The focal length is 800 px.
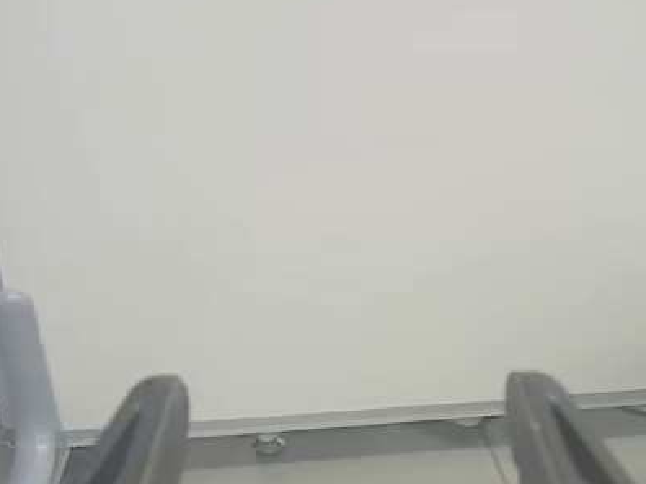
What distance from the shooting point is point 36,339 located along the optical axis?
0.792m

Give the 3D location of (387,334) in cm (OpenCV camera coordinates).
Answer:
(6.8, 9.9, 83.8)

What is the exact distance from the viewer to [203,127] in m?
0.727

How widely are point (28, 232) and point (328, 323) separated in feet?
0.985

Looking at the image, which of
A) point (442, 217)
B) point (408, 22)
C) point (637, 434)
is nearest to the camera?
point (408, 22)

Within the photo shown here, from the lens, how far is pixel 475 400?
885 millimetres

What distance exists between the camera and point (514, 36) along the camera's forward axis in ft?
2.383

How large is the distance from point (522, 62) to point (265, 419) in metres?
0.452

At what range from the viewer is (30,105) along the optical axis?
0.704 meters

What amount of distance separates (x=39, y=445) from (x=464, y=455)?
0.476m

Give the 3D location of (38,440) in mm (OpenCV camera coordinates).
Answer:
(-291, 204, 808)

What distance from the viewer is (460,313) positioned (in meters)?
0.836

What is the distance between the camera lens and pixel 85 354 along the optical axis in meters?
0.808

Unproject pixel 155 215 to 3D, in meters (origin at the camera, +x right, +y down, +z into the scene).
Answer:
(-0.154, -0.023, 0.755)

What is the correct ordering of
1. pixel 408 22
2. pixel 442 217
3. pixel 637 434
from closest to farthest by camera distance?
pixel 408 22 → pixel 442 217 → pixel 637 434

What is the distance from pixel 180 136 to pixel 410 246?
0.245 meters

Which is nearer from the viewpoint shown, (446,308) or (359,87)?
(359,87)

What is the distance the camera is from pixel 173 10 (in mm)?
686

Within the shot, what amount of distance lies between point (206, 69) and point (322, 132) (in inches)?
4.52

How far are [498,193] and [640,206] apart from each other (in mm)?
154

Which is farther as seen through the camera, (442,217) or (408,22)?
(442,217)

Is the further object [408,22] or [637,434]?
[637,434]

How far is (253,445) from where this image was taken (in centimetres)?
95.4
